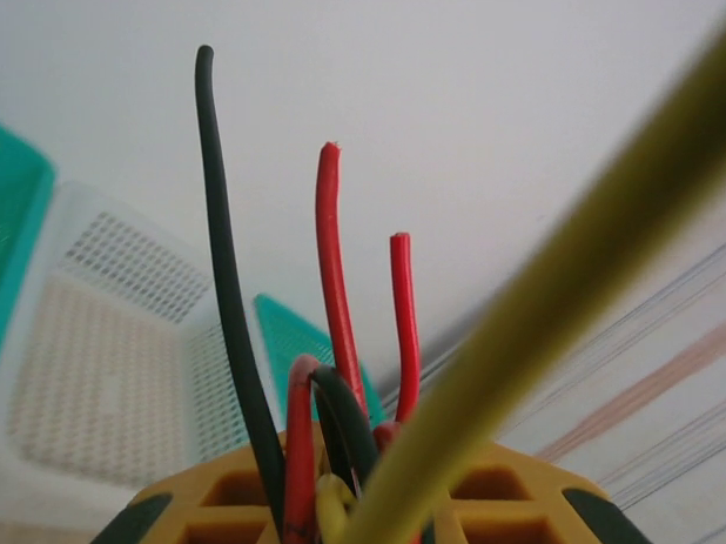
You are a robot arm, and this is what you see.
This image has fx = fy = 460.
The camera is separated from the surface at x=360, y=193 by 70 centimeters.
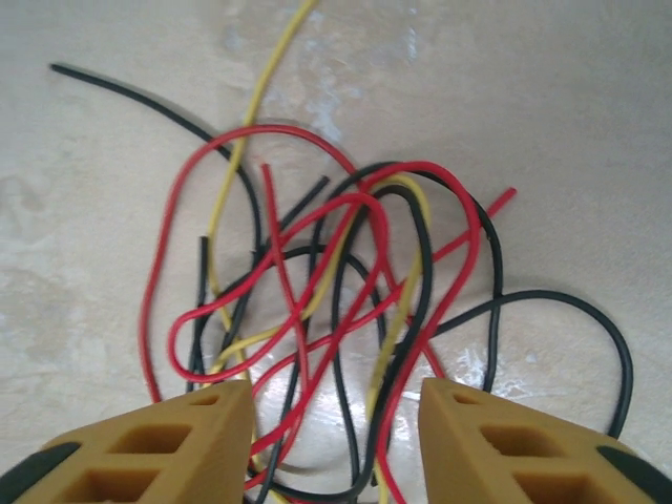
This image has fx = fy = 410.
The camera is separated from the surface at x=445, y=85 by 15 centimeters.
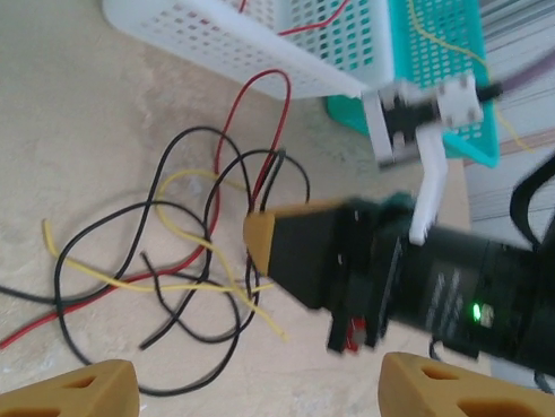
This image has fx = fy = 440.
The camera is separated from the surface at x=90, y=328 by 27 centimeters.
